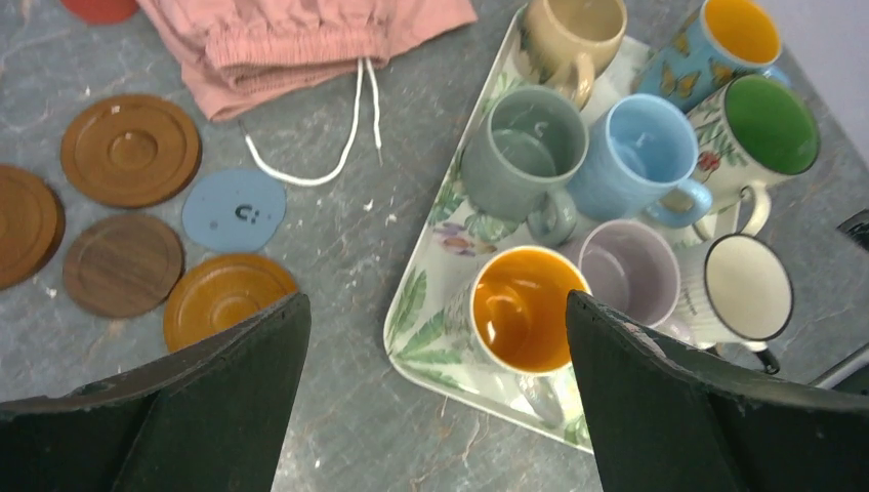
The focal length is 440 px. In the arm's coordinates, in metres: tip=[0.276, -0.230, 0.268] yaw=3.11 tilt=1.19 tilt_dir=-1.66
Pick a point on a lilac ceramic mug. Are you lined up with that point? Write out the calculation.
Lilac ceramic mug: pixel (623, 256)
Going straight down, the gripper lands at: (391, 355)
Gap right in the image ≈ 0.213 m
Gap up in the image ≈ 0.090 m
Image right, in the arm's axes = (cos(yaw), sin(yaw)) = (cos(3.11), sin(3.11)) = (-1.000, 0.032)
Image up, in the arm's axes = (-sin(yaw), cos(yaw)) = (-0.032, -1.000)
Move = gap right * image right + gap up * image up = 0.213 * (-1.000, 0.032) + 0.090 * (-0.032, -1.000) = (-0.216, -0.083) m
Target = tip + move = (0.276, -0.230) + (-0.216, -0.083) = (0.060, -0.313) m
Distance to move = sqrt((-0.216)^2 + (-0.083)^2) = 0.231 m
Lined up (within 0.02 m)? 0.231 >= 0.02, so no
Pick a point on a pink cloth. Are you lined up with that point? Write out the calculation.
Pink cloth: pixel (257, 48)
Going straight down, the gripper lands at: (391, 355)
Gap right in the image ≈ -0.129 m
Gap up in the image ≈ 0.258 m
Image right, in the arm's axes = (cos(yaw), sin(yaw)) = (cos(3.11), sin(3.11)) = (-1.000, 0.032)
Image up, in the arm's axes = (-sin(yaw), cos(yaw)) = (-0.032, -1.000)
Move = gap right * image right + gap up * image up = -0.129 * (-1.000, 0.032) + 0.258 * (-0.032, -1.000) = (0.121, -0.262) m
Target = tip + move = (0.276, -0.230) + (0.121, -0.262) = (0.397, -0.492) m
Distance to move = sqrt(0.121^2 + (-0.262)^2) = 0.289 m
Lined up (within 0.02 m)? 0.289 >= 0.02, so no
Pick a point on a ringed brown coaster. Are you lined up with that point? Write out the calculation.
Ringed brown coaster: pixel (131, 146)
Going straight down, the gripper lands at: (391, 355)
Gap right in the image ≈ -0.238 m
Gap up in the image ≈ 0.178 m
Image right, in the arm's axes = (cos(yaw), sin(yaw)) = (cos(3.11), sin(3.11)) = (-1.000, 0.032)
Image up, in the arm's axes = (-sin(yaw), cos(yaw)) = (-0.032, -1.000)
Move = gap right * image right + gap up * image up = -0.238 * (-1.000, 0.032) + 0.178 * (-0.032, -1.000) = (0.232, -0.186) m
Target = tip + move = (0.276, -0.230) + (0.232, -0.186) = (0.508, -0.416) m
Distance to move = sqrt(0.232^2 + (-0.186)^2) = 0.297 m
Lined up (within 0.02 m)? 0.297 >= 0.02, so no
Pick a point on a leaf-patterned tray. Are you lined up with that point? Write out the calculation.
Leaf-patterned tray: pixel (462, 236)
Going straight down, the gripper lands at: (391, 355)
Gap right in the image ≈ 0.064 m
Gap up in the image ≈ 0.112 m
Image right, in the arm's axes = (cos(yaw), sin(yaw)) = (cos(3.11), sin(3.11)) = (-1.000, 0.032)
Image up, in the arm's axes = (-sin(yaw), cos(yaw)) = (-0.032, -1.000)
Move = gap right * image right + gap up * image up = 0.064 * (-1.000, 0.032) + 0.112 * (-0.032, -1.000) = (-0.068, -0.110) m
Target = tip + move = (0.276, -0.230) + (-0.068, -0.110) = (0.208, -0.340) m
Distance to move = sqrt((-0.068)^2 + (-0.110)^2) = 0.129 m
Lined up (within 0.02 m)? 0.129 >= 0.02, so no
